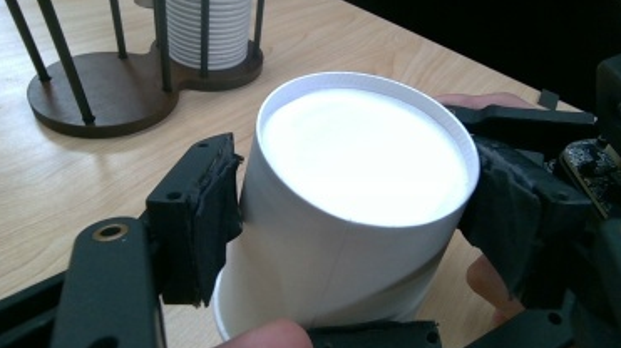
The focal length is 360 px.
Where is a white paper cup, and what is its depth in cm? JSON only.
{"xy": [362, 173], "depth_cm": 8.7}
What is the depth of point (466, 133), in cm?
9.6
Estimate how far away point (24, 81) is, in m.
0.29
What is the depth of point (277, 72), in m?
0.37
